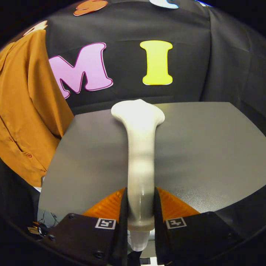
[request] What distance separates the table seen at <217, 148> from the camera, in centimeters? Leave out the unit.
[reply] 20.2
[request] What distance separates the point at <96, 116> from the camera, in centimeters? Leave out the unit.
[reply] 34.2
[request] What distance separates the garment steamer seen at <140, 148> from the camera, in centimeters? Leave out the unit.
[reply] 17.7
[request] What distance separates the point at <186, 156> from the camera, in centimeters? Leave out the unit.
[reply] 20.1
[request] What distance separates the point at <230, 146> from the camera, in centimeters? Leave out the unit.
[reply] 19.6
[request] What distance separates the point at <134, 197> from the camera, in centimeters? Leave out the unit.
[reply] 12.1
